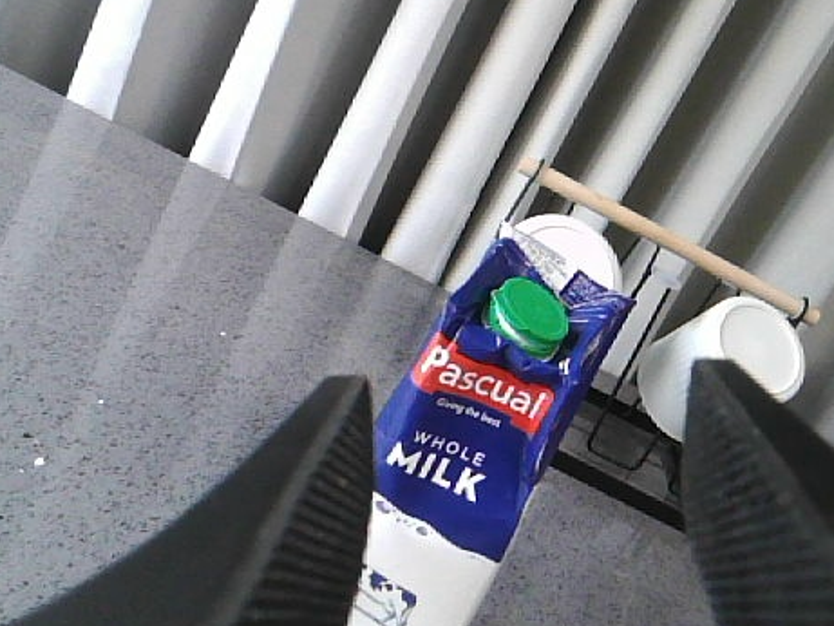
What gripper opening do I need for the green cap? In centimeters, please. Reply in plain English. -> 3.1 cm wide.
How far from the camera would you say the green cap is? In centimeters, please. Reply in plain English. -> 32.7 cm from the camera.
